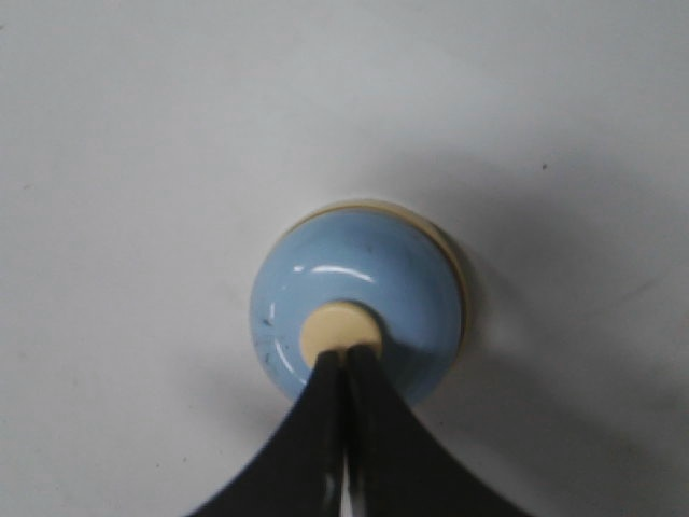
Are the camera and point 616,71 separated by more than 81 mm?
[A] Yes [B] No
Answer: A
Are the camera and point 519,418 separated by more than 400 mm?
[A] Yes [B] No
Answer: B
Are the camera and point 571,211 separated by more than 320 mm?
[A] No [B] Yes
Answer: A
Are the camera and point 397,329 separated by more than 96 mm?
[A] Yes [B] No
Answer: A
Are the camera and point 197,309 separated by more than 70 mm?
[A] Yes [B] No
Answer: A
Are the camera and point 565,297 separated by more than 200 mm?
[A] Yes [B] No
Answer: B
